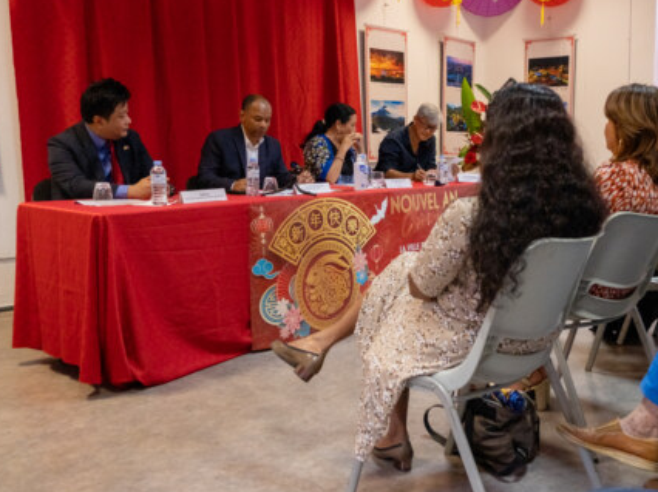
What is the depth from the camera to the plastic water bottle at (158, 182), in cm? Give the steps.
Edges: (158, 160), (160, 205)
Real size across the view ≈ 19.3 cm
Apparent size = √((160 - 158)² + (205 - 160)²) = 45 px
Focal length ≈ 670 px
Depth = focal length × real size / apparent size = 670 × 19.3 / 45 = 287.4 cm
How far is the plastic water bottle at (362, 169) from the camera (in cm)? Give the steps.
Edges: (362, 153), (361, 189)
Real size across the view ≈ 20.0 cm
Apparent size = √((362 - 361)² + (189 - 153)²) = 36 px
Depth = focal length × real size / apparent size = 670 × 20.0 / 36 = 372.2 cm
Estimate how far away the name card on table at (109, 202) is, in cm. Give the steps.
Edges: (77, 203), (152, 202)
Real size across the view ≈ 32.5 cm
Apparent size = √((152 - 77)² + (203 - 202)²) = 75 px
Depth = focal length × real size / apparent size = 670 × 32.5 / 75 = 290.3 cm
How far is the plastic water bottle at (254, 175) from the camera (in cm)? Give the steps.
Edges: (253, 155), (253, 195)
Real size across the view ≈ 20.1 cm
Apparent size = 195 - 155 = 40 px
Depth = focal length × real size / apparent size = 670 × 20.1 / 40 = 336.7 cm
